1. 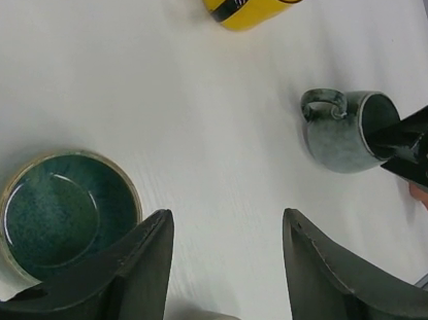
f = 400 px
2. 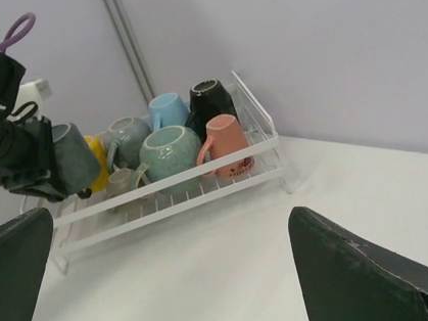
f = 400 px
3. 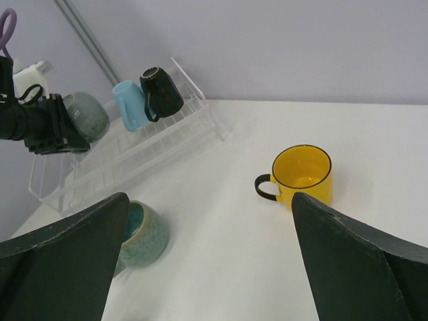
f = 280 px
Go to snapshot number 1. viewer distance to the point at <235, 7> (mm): 370
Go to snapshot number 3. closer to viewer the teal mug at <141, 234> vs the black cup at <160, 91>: teal mug
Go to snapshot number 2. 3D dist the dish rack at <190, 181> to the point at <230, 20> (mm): 308
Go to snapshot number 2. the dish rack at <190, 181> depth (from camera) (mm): 633
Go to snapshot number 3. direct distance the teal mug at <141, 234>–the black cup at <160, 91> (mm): 369
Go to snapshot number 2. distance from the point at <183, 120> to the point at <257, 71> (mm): 167
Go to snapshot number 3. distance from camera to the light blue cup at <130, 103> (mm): 688
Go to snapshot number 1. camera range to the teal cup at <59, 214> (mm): 321
